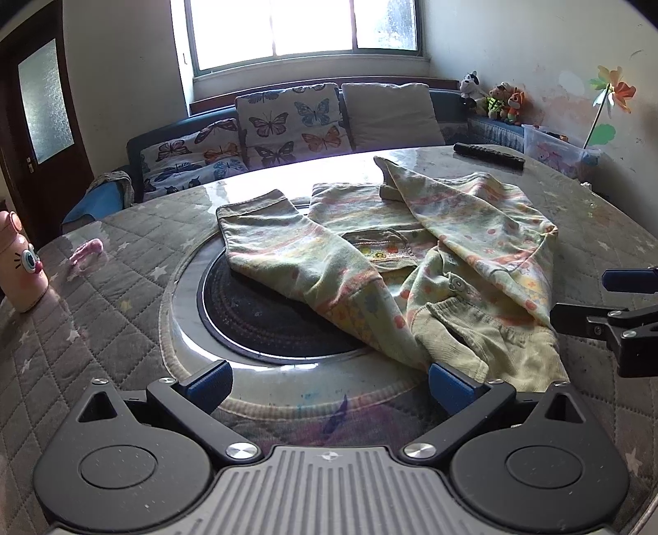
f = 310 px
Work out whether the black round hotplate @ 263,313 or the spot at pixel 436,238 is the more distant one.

spot at pixel 436,238

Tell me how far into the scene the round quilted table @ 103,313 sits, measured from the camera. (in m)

0.276

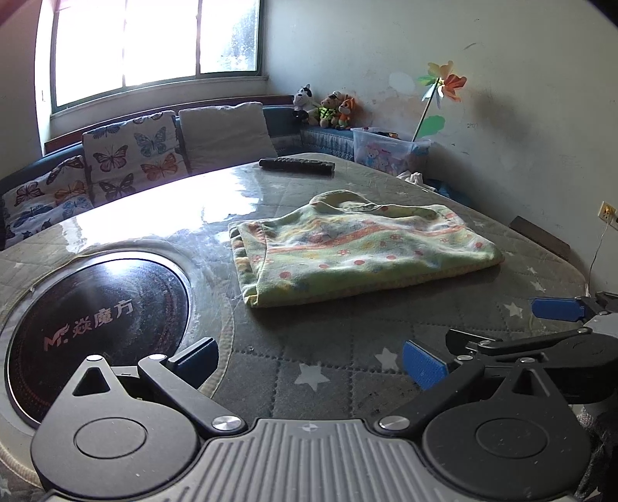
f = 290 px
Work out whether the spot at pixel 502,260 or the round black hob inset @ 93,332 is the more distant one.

spot at pixel 502,260

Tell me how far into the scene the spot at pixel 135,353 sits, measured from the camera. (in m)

0.195

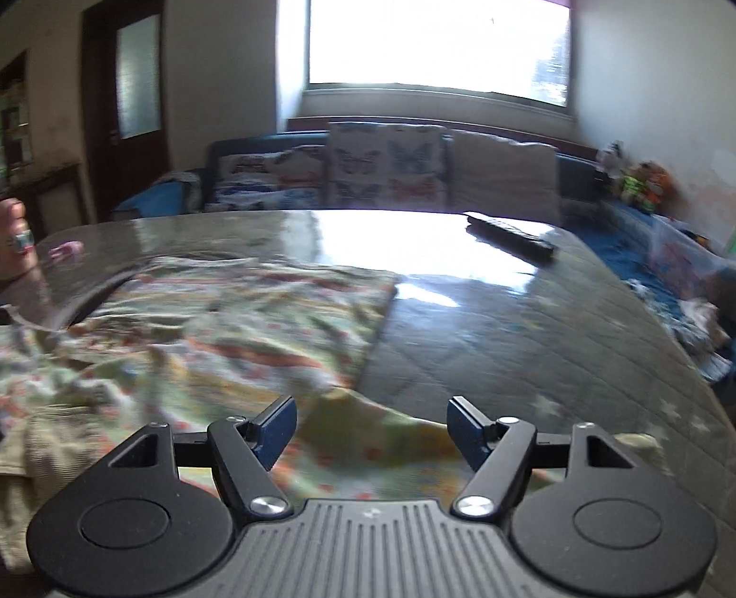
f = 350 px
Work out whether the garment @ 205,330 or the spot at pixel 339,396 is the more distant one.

garment @ 205,330

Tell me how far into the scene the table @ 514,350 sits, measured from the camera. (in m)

0.285

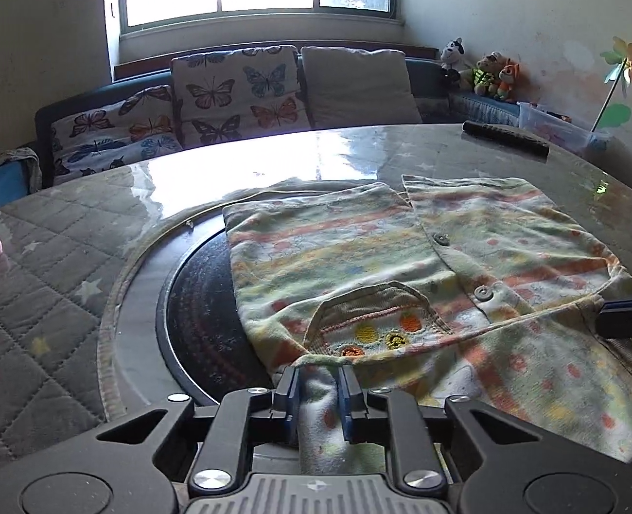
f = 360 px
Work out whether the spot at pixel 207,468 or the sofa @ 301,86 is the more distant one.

sofa @ 301,86

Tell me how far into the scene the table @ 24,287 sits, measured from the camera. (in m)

0.238

